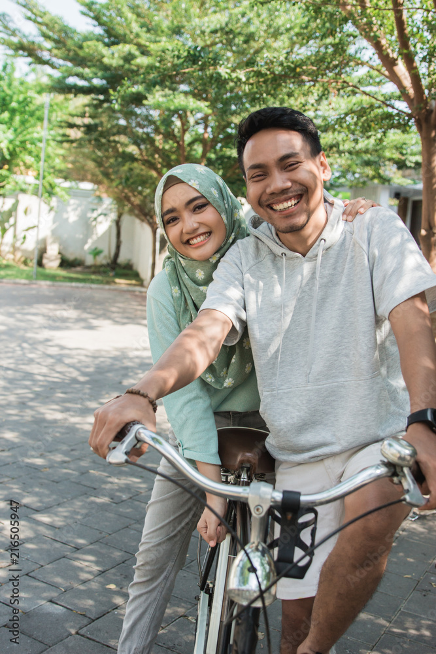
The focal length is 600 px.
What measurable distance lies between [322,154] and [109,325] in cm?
1012

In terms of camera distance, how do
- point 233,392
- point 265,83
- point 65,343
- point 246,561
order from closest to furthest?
point 246,561, point 233,392, point 265,83, point 65,343

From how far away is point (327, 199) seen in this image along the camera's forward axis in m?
2.34

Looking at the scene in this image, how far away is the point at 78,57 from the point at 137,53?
3.17 m

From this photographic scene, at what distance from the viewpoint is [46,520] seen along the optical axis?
12.5 ft

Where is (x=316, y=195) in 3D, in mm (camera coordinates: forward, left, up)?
(2174, -355, 471)

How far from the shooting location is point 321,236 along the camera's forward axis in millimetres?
2115

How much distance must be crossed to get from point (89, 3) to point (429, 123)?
11.3 m

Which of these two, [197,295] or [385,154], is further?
[385,154]

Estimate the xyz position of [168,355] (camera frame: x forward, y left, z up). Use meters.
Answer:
(1.81, 0.15, -0.09)

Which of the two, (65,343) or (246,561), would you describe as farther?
(65,343)

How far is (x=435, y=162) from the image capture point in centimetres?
623

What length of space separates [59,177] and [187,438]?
954 inches

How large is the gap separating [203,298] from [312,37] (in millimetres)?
5660

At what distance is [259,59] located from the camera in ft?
23.7

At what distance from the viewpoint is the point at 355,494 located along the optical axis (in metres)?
1.74

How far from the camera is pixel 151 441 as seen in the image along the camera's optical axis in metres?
1.29

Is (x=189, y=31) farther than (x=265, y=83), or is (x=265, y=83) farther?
(x=189, y=31)

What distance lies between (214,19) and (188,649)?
38.3ft

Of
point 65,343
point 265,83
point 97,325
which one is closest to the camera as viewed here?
point 265,83

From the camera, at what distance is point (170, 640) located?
2779 mm

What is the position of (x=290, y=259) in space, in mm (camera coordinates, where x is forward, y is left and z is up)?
(2164, -260, 240)

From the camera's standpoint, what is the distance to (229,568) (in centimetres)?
204
